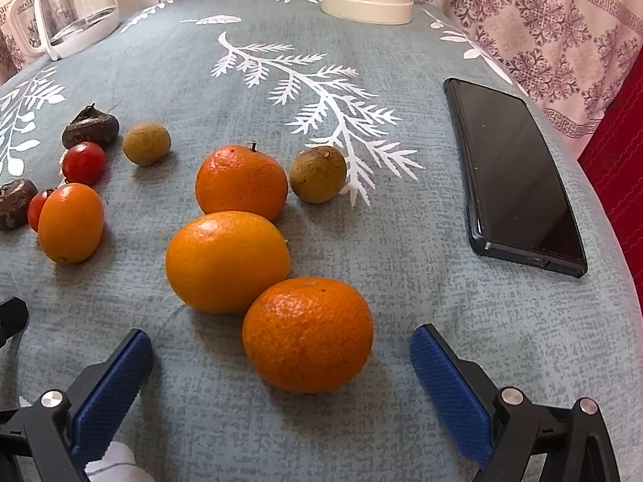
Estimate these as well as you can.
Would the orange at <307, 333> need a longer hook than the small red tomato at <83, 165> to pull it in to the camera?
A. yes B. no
B

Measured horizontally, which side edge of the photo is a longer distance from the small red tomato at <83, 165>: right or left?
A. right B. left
A

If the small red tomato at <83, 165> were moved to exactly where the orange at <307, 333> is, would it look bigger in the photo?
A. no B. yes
B

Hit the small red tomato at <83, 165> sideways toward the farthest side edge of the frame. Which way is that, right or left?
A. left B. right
B

